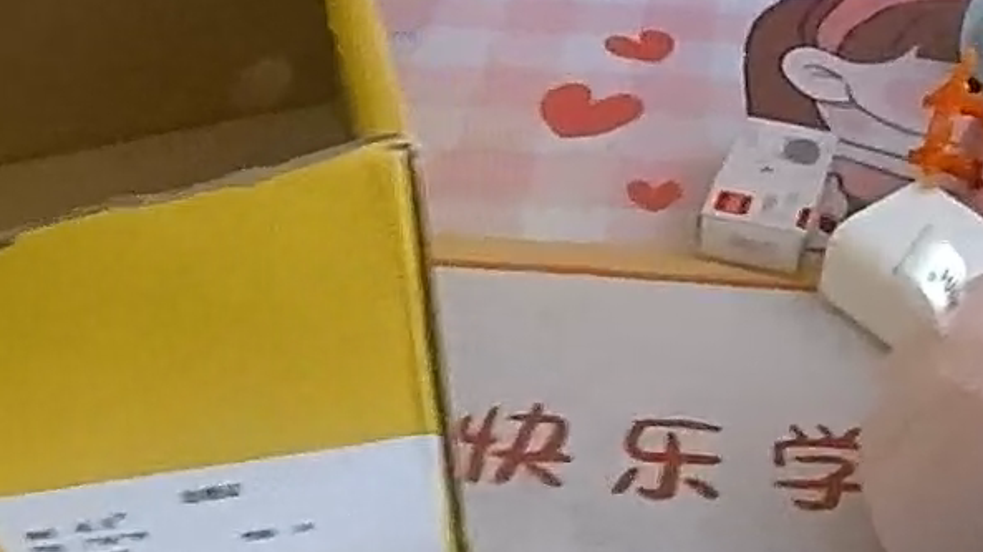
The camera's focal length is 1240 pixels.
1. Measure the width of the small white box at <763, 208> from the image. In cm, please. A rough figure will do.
3 cm
